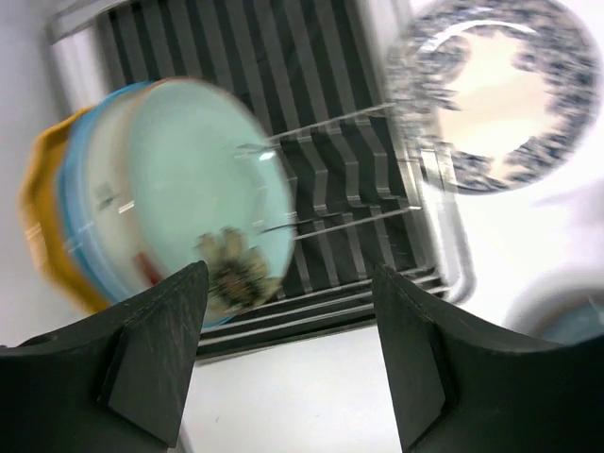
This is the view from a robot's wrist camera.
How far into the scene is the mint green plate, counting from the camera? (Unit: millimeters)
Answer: 304 millimeters
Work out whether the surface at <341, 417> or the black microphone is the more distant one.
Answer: Can't see any black microphone
